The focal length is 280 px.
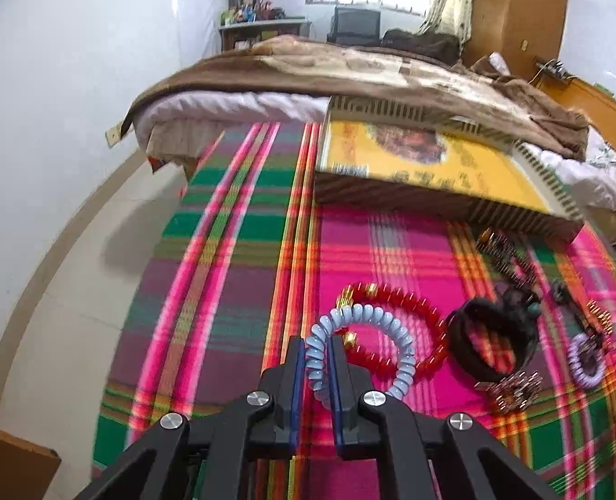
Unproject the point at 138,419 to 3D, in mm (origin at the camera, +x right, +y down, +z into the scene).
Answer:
(-102, 97, 122)

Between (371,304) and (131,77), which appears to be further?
(131,77)

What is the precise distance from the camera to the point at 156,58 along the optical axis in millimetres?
1249

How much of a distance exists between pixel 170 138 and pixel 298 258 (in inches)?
25.03

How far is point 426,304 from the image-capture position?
0.17 metres

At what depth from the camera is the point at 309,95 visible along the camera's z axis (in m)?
0.63

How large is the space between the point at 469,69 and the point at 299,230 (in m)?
2.20

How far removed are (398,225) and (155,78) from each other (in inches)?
70.89

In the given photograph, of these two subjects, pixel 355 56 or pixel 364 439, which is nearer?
pixel 364 439

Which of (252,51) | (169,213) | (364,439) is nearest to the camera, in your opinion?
(364,439)

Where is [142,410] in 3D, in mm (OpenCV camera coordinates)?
(-100, 93, 126)

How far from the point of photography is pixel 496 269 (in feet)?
0.67

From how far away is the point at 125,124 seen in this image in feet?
2.15

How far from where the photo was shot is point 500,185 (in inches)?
11.75

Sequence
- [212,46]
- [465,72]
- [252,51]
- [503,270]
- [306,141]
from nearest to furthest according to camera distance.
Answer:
[503,270], [306,141], [252,51], [465,72], [212,46]

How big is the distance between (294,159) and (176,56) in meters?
1.88

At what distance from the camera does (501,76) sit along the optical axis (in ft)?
4.21

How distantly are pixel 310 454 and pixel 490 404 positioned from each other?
0.11 meters

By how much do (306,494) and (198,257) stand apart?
18.0cm

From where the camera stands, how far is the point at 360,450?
0.06 m

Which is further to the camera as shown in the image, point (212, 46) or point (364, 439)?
point (212, 46)

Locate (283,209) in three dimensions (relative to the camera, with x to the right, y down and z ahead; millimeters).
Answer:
(-22, -37, 251)

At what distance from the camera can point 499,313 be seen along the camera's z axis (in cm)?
15.7
